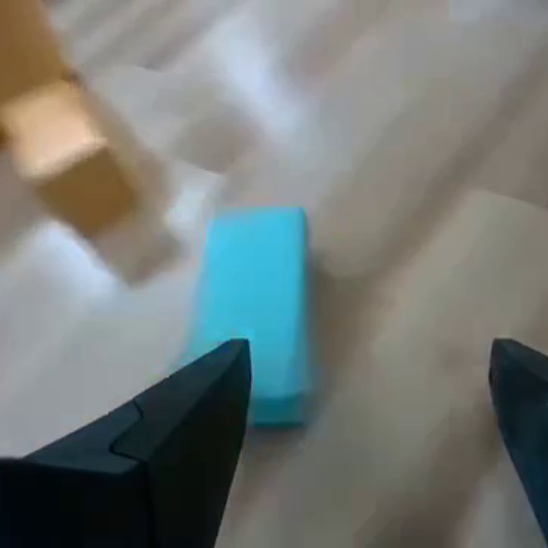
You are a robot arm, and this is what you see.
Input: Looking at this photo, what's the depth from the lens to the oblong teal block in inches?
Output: 5 inches.
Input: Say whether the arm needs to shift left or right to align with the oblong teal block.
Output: Left.
